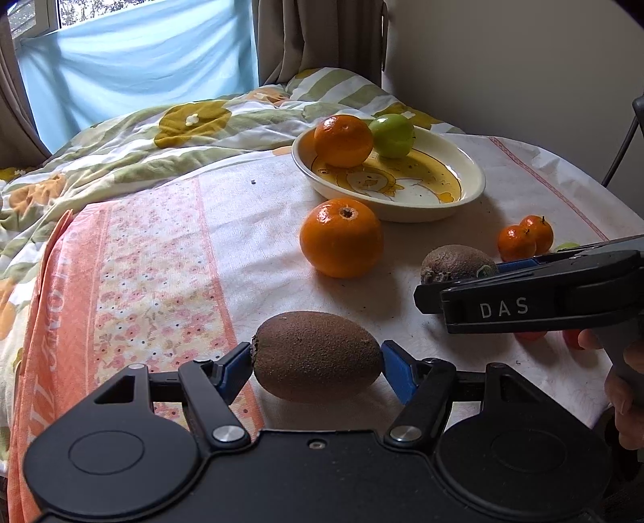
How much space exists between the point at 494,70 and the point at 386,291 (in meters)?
1.054

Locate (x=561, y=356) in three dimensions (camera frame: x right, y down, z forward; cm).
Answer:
(18.7, 5.9, 16.8)

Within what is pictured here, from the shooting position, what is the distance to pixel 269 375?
0.421ft

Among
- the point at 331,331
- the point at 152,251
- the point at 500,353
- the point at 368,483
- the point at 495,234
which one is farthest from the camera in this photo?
the point at 495,234

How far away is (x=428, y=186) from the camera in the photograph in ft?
0.950

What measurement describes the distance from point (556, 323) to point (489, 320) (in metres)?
0.029

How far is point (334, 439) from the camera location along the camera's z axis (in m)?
0.061

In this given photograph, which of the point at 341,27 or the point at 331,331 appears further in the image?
the point at 341,27

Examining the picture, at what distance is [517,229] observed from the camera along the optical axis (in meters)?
0.215

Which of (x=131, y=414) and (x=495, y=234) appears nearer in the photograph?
(x=131, y=414)

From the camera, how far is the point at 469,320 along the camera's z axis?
110 mm

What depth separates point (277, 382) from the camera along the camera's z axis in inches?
5.04

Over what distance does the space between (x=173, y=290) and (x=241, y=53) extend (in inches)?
57.14

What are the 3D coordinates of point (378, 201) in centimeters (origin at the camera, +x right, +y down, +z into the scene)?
(4.6, -5.9, 21.8)

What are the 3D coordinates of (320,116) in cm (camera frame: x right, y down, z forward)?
(1.0, -48.5, 80.4)

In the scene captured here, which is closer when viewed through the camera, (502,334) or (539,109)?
(502,334)

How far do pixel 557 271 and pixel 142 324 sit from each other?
23.5 cm

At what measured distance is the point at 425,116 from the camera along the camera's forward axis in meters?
0.838

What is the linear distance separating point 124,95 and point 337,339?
1557 millimetres

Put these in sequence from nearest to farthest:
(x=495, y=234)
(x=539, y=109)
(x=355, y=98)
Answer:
(x=495, y=234) < (x=539, y=109) < (x=355, y=98)

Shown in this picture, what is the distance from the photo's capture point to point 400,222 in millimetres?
245

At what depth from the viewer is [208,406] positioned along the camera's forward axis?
0.238 feet

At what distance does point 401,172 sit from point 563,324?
268mm
